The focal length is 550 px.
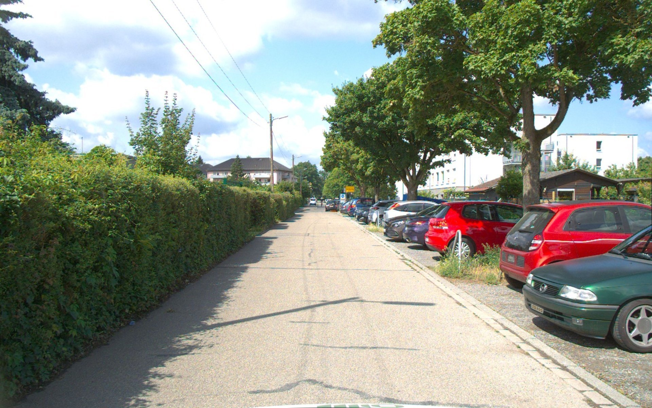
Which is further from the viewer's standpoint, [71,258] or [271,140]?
[271,140]

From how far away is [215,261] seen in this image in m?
12.6

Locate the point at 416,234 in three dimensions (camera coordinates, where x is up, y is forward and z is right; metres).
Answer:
(-0.98, 16.90, 2.63)

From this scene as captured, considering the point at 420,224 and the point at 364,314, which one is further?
the point at 420,224

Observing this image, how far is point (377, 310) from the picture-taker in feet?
25.0

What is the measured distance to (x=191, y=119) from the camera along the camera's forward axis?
1316cm

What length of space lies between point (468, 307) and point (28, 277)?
5.74 m

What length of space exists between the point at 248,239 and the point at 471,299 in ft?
36.1

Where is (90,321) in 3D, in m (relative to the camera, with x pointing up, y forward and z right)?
(-1.16, 5.52, -2.42)

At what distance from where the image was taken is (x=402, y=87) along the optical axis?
12300 mm

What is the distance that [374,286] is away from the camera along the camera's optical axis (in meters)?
9.76

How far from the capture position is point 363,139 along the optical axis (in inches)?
1092

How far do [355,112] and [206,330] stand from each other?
67.5 ft

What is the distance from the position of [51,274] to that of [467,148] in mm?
20693

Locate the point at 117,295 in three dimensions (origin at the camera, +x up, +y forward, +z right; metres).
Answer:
(-1.15, 7.00, -2.73)

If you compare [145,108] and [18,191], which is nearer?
[18,191]

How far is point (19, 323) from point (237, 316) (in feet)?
10.4

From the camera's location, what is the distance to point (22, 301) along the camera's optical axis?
4352 mm

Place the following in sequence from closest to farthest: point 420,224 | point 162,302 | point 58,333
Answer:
point 58,333 < point 162,302 < point 420,224

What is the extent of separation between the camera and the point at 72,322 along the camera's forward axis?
5.18m

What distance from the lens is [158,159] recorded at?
1132 cm

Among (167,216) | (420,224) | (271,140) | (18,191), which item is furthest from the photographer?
(271,140)

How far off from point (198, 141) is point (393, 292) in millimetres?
7553
